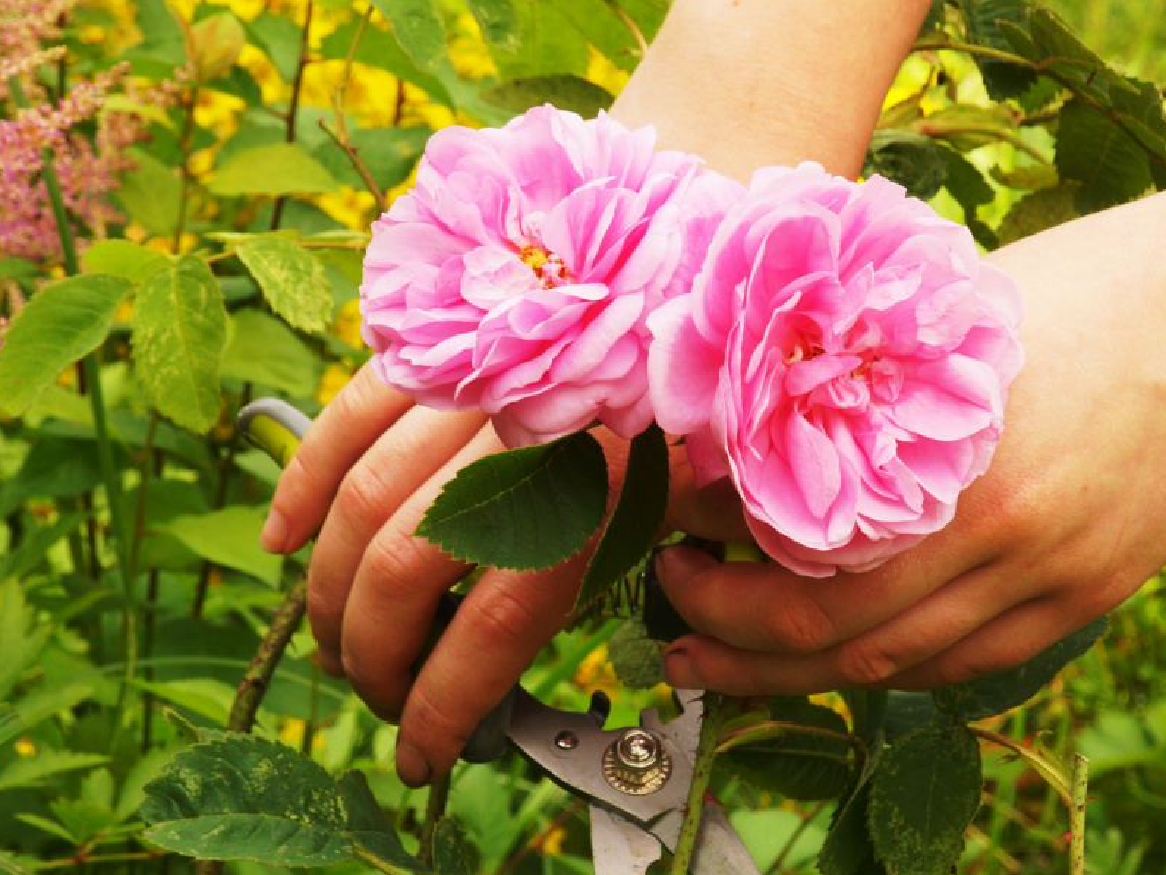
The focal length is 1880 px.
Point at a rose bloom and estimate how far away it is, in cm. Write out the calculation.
Pixel: (840, 365)
Opposite edges: (834, 176), (845, 569)
Span in the image = sqrt((845 - 834)**2 + (569 - 176)**2) = 393 px
True span ~ 7.9 cm
Distance from the camera = focal length * true span / span in the image = 1880 * 7.9 / 393 = 37.8 cm
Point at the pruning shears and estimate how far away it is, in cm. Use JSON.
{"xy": [610, 792], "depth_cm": 49.0}
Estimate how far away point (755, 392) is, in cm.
37.1
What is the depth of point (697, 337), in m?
0.375
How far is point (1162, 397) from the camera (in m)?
0.430
